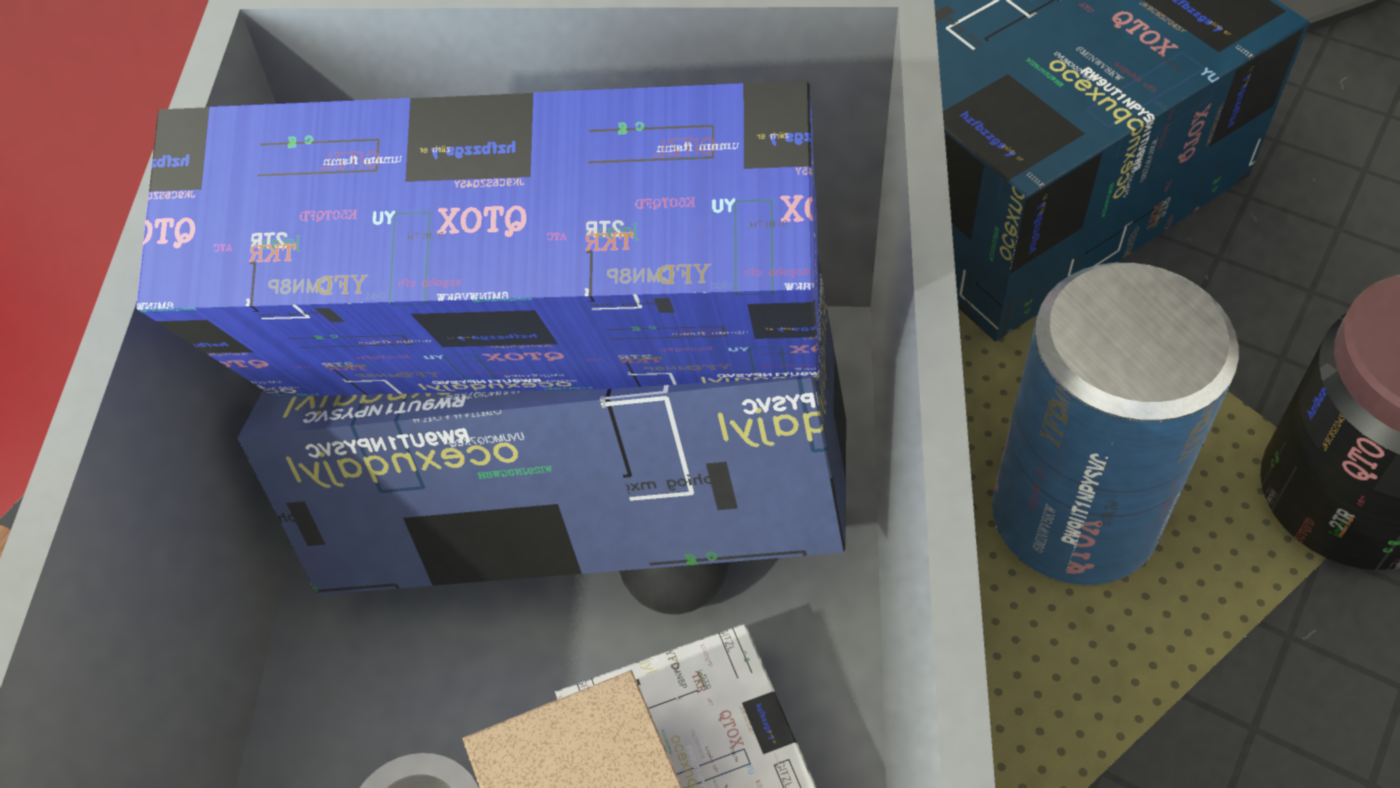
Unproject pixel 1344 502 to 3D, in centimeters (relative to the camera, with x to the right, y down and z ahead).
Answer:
(23.6, 4.0, 51.7)

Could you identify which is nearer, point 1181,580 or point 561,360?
point 561,360

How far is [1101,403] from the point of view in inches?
17.87

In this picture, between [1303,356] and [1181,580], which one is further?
[1303,356]

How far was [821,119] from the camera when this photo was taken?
53.8 cm

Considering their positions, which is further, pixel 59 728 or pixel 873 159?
pixel 873 159

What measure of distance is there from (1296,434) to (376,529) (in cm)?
34.1

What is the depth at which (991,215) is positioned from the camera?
56.9cm

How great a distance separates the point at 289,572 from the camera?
0.56 meters

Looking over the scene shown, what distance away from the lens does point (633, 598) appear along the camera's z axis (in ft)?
1.80

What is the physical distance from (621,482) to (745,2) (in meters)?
0.17

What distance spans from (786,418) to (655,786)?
0.12 meters

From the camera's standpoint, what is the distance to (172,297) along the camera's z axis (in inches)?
14.96

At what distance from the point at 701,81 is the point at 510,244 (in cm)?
17.7

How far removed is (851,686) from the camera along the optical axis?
20.68 inches

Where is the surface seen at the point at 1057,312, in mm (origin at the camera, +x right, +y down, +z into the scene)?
(120, -27, 473)

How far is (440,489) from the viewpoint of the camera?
487mm
